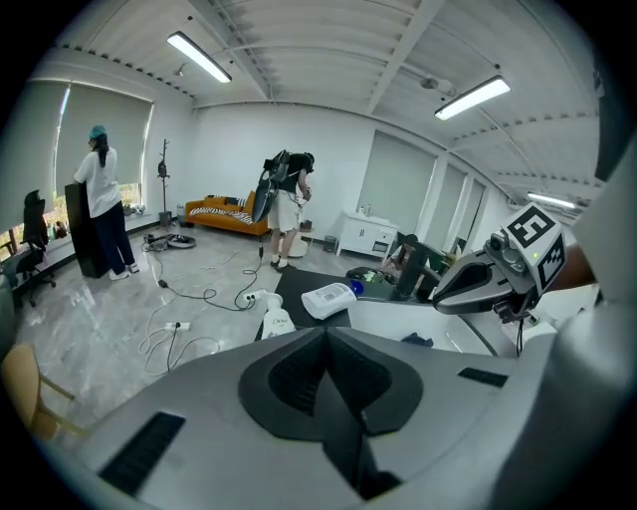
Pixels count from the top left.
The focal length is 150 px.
(1) Which is closer to the camera if you compare the spot at x=191, y=246 and the spot at x=419, y=139?
Solution: The spot at x=191, y=246, it seems.
(2) Distance of the spot at x=186, y=208 from the lens (feet)?
Solution: Roughly 7.6 feet.
(3) I need to know which is nearer the camera, the spot at x=400, y=133 or the spot at x=209, y=330.
Solution: The spot at x=209, y=330 is nearer the lens.
(4) From this vantage point, how far off is the spot at x=289, y=121 (feet)?
Solution: 7.7 feet, roughly.
